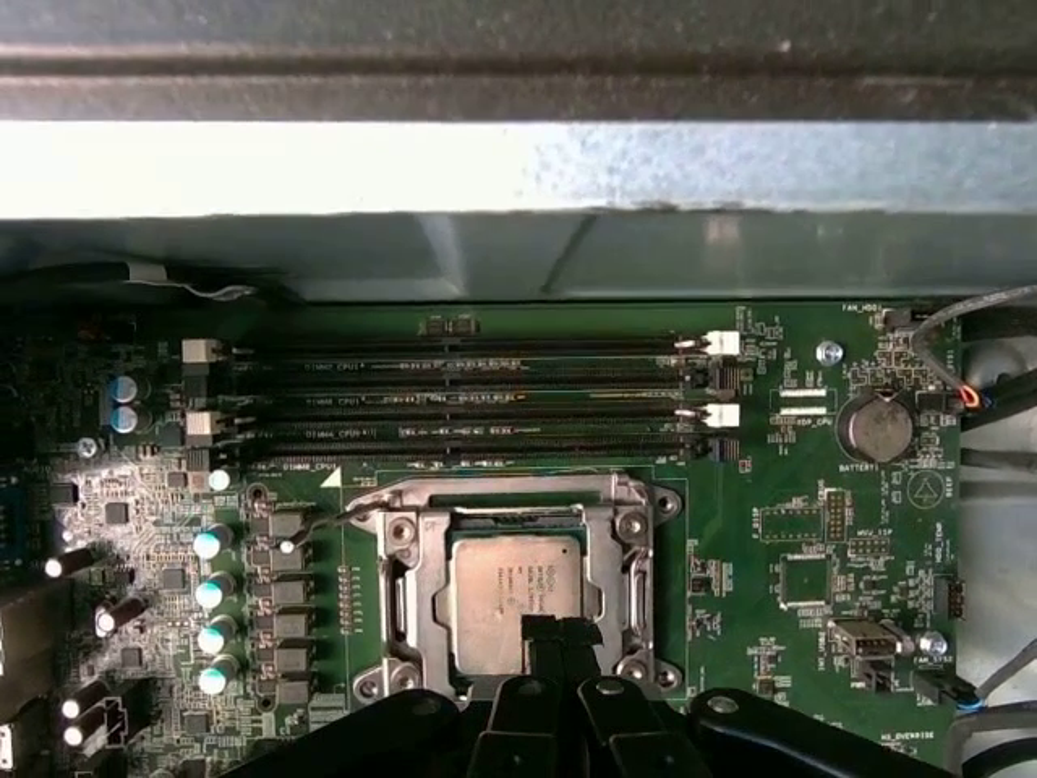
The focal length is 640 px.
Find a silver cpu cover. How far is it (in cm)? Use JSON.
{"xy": [465, 566], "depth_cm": 19.1}
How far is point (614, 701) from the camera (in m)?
0.109
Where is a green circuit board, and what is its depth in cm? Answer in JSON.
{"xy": [794, 535], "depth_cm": 20.2}
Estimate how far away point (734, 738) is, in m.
0.099
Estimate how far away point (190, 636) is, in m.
0.197
